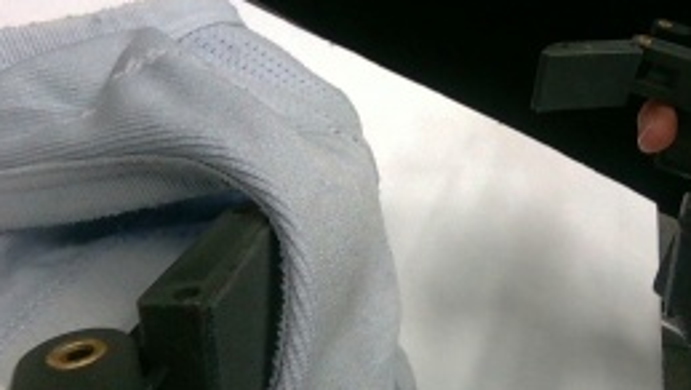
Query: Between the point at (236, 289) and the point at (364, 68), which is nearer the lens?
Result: the point at (236, 289)
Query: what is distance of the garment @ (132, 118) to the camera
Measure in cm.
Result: 9.6 cm
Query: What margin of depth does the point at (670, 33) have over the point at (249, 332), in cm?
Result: 13.6 cm
